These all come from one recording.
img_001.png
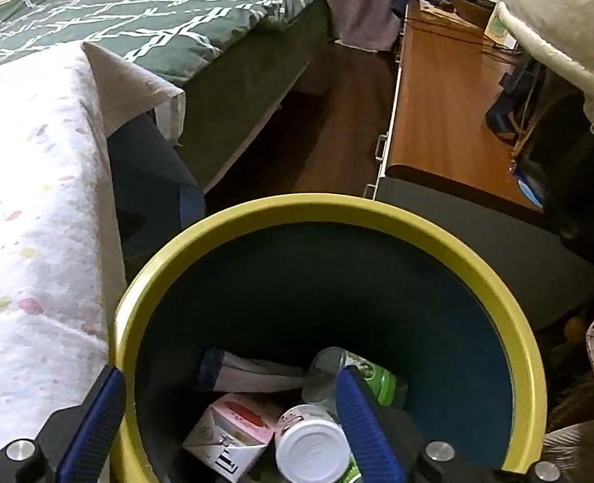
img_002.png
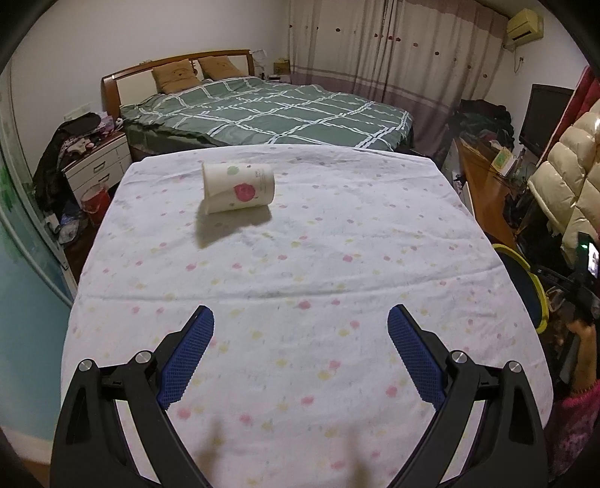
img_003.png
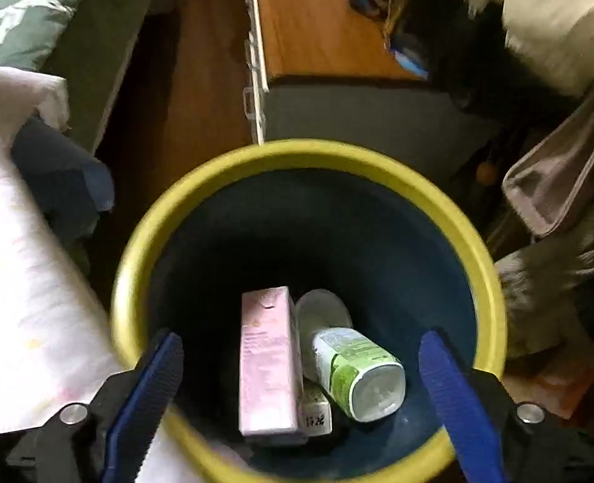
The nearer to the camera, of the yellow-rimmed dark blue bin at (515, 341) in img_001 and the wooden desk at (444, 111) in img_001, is the yellow-rimmed dark blue bin.
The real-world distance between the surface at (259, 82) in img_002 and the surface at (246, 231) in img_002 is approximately 2612 mm.
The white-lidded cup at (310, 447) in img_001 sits 219 mm from the camera.
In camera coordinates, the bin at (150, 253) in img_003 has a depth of 221 mm.
